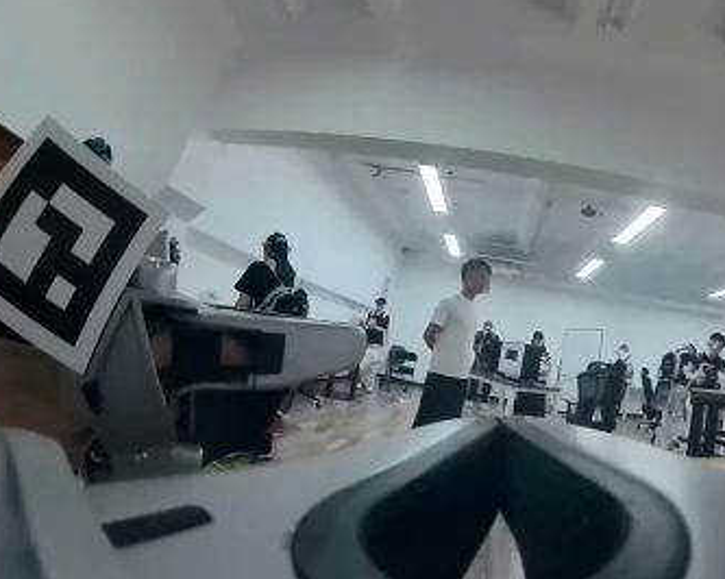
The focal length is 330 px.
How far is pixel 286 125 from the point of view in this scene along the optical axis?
2.144 m

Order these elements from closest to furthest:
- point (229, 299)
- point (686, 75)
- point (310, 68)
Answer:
point (686, 75) → point (310, 68) → point (229, 299)

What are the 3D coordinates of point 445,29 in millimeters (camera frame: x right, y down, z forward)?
(424, -1794, 1851)

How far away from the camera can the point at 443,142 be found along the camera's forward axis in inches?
67.18

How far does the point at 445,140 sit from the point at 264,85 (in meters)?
1.512

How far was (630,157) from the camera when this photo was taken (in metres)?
1.282

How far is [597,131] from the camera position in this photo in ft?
4.495

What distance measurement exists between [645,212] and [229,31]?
14.552 feet

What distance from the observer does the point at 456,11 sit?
1850 mm

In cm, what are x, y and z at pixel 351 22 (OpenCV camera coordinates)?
(-24.4, -198.9, 216.1)

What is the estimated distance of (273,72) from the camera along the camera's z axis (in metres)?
2.316

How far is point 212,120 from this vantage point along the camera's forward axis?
244.6 cm

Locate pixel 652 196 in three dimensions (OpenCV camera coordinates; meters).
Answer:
(1.629, -0.538, 1.343)

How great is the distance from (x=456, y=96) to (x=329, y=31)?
127.2 centimetres

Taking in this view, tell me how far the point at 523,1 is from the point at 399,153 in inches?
58.30

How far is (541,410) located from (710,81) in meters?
3.848

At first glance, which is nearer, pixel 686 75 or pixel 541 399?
pixel 686 75

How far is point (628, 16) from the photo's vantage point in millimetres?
1250

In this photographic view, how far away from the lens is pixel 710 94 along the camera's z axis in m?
1.065

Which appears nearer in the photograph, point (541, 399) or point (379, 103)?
point (379, 103)

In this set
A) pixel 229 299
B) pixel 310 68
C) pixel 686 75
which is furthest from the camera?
pixel 229 299

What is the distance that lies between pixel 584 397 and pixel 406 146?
300.1cm
